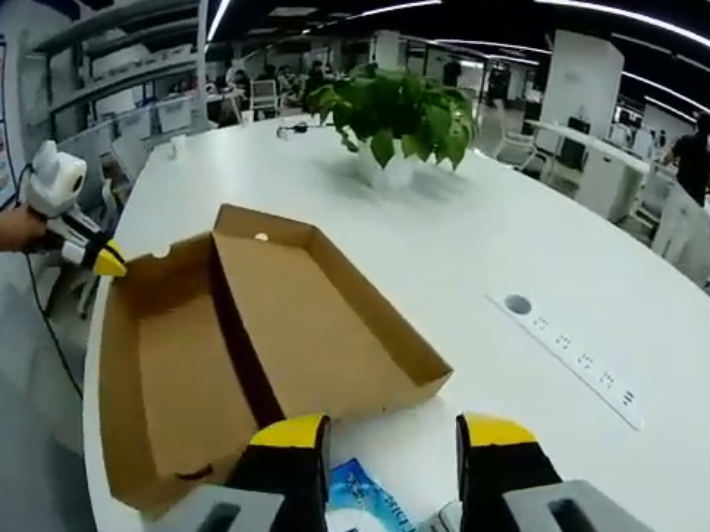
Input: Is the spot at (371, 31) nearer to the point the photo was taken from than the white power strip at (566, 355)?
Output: no
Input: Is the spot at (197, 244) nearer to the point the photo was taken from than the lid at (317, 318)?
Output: no
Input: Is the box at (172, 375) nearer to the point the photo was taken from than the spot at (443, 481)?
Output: no
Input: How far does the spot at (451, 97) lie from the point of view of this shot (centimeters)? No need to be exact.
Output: Around 56 cm.
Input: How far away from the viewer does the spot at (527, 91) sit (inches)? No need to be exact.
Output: About 176 in from the camera.
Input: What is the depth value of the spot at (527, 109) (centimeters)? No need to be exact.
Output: Roughly 439 cm.
